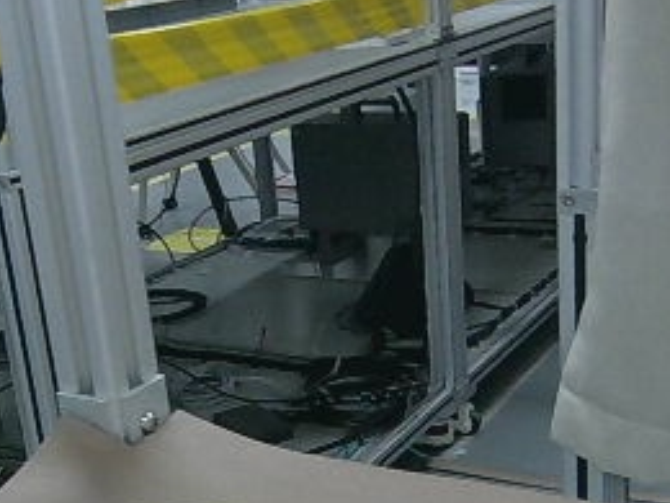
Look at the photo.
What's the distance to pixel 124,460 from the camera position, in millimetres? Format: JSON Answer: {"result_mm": 457}
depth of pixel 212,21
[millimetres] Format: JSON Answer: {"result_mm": 1687}
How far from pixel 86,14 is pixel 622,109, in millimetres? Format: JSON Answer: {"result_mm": 591}
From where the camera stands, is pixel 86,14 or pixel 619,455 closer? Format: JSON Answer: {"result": "pixel 86,14"}
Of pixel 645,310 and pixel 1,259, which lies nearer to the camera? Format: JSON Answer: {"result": "pixel 645,310"}
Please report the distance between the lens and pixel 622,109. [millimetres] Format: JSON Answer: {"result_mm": 946}
